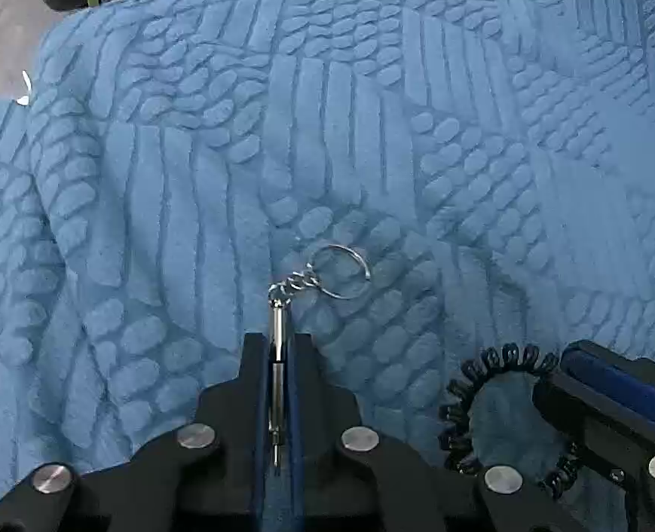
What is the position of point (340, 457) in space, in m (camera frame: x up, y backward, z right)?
(-0.034, -0.079, 0.003)

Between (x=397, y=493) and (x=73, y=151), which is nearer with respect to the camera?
(x=397, y=493)

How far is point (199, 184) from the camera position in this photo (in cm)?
14.2

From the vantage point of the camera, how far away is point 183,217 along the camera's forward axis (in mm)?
136

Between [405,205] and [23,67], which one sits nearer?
[405,205]

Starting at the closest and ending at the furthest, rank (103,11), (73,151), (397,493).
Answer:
1. (397,493)
2. (73,151)
3. (103,11)

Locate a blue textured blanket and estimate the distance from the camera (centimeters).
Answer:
(508, 93), 19.1 centimeters

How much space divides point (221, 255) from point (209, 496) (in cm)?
7.8

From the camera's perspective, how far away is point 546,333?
0.149m

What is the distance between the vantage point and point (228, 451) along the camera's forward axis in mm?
79

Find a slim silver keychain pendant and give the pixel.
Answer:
(278,380)

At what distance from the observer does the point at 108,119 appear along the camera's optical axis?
0.144 metres

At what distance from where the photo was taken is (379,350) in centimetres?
13.5

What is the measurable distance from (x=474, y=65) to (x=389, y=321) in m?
0.130

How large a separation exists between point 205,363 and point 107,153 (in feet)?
0.254

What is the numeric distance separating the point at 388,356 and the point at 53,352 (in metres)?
0.096

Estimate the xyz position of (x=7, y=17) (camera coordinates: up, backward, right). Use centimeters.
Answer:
(48.7, -65.8, -62.6)

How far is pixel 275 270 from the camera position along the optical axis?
0.137 metres

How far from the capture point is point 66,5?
1.943 ft
